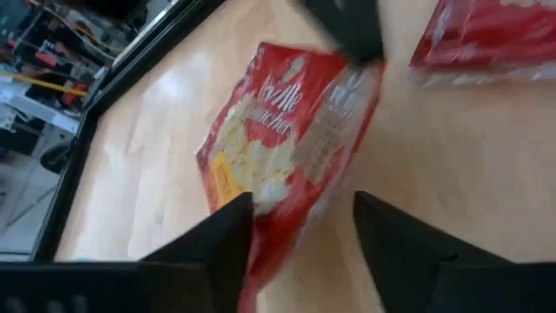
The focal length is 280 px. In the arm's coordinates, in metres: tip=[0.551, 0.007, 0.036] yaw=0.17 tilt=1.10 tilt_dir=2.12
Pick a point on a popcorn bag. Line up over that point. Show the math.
Popcorn bag: at (487, 43)
Where the gripper would land: (306, 208)
Error right in the image ≈ 0.084 m
Error up in the image ≈ 0.063 m
Image right, in the arm's axes = (cos(yaw), sin(yaw)) = (cos(0.17), sin(0.17)) = (0.986, 0.169)
Image up, in the arm's axes = (-sin(yaw), cos(yaw)) = (-0.169, 0.986)
Move = error right × image right + error up × image up = 0.084 × (0.986, 0.169) + 0.063 × (-0.169, 0.986) = (0.072, 0.076) m
Goal = tip + move = (0.551, 0.007) + (0.072, 0.076) = (0.623, 0.083) m
Length of the move = √(0.072² + 0.076²) = 0.105 m
Lined up before moving (within 0.02 m)? 0.105 ≥ 0.02, so no
